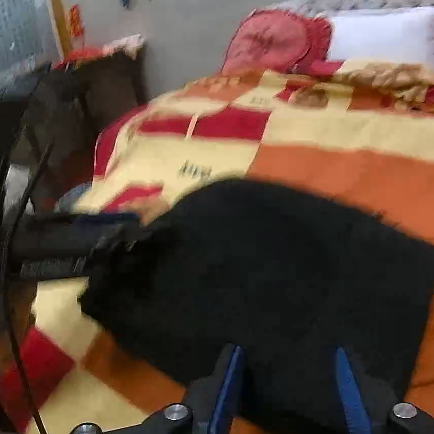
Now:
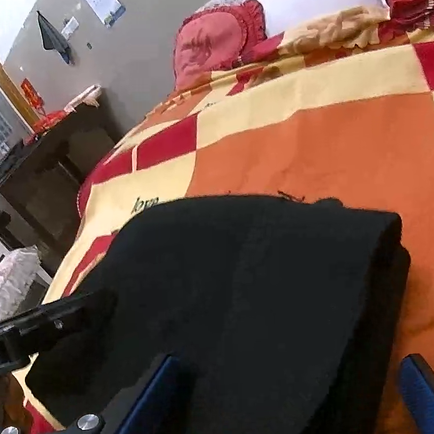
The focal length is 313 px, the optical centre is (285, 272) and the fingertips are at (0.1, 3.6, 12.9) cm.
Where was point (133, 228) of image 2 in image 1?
[211, 195]
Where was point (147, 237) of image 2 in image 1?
[227, 207]
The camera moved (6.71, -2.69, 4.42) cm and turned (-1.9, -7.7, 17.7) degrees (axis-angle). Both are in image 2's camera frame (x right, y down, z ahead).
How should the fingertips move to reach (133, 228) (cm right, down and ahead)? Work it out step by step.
Match in image 1: (211, 195)
Lens distortion: too large to triangulate
Depth by eye ≈ 19.0 cm
Right of the camera ≈ -10.2 cm
Down from the camera ≈ -2.9 cm
From the fingertips = (right, down, depth) - fingertips = (-10.2, -2.9, 19.0) - (0.1, 3.6, 12.9) = (-10.3, -6.5, 6.1) cm
Between the fingers? no
